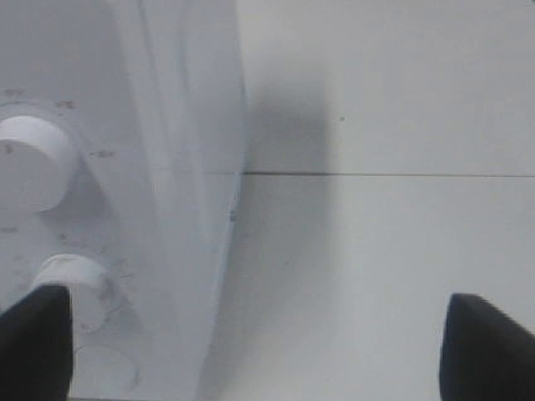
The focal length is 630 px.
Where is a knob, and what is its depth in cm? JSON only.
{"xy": [27, 161], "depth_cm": 24.3}
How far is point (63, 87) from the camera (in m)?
0.240
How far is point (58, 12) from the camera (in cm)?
22.3
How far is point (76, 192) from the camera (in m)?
0.268
